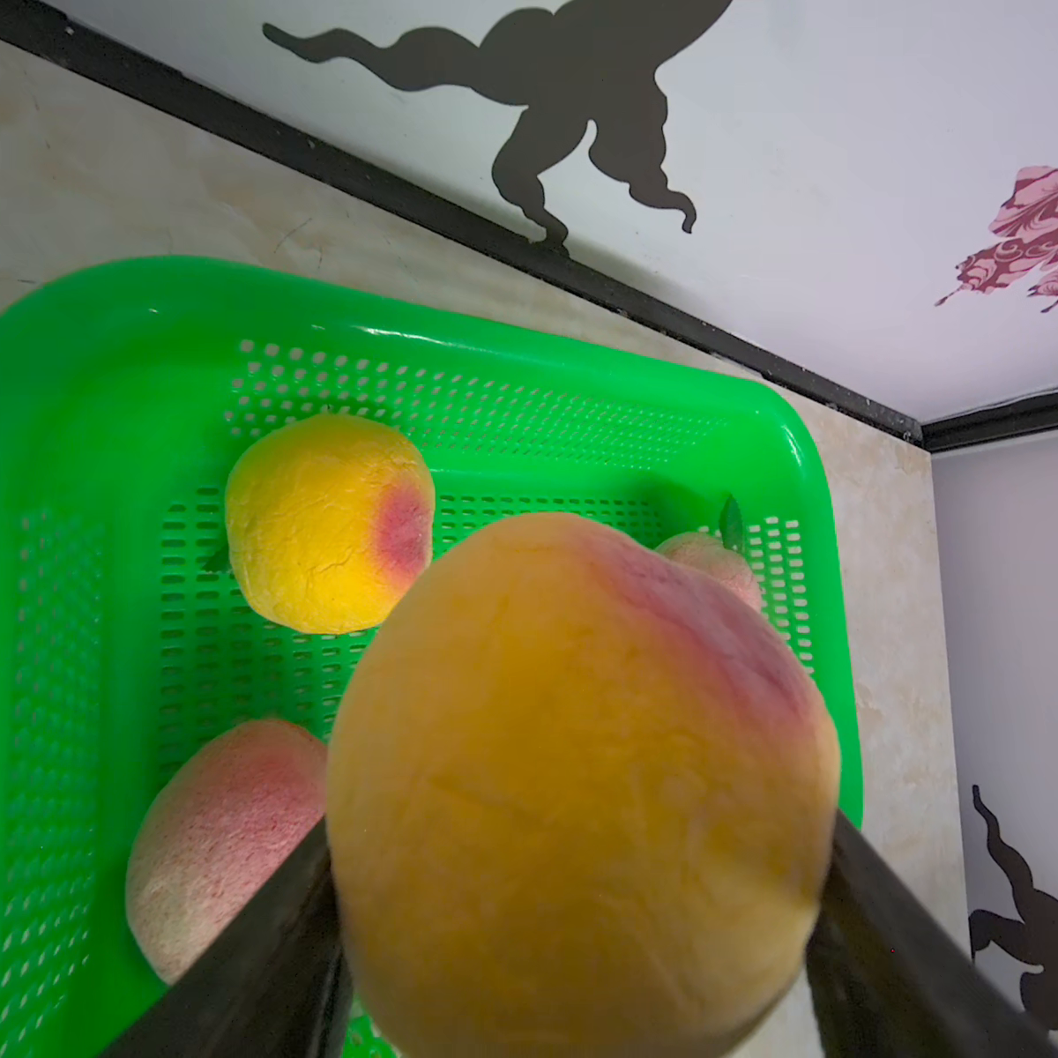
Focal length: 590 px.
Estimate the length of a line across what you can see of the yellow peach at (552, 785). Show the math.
True size ≈ 6.7 cm
Edge pixels: (326, 785), (838, 785)
Size in pixels = 838 - 326 = 512 px
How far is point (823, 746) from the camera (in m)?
0.079
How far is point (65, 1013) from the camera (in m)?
0.167
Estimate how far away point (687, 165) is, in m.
0.331
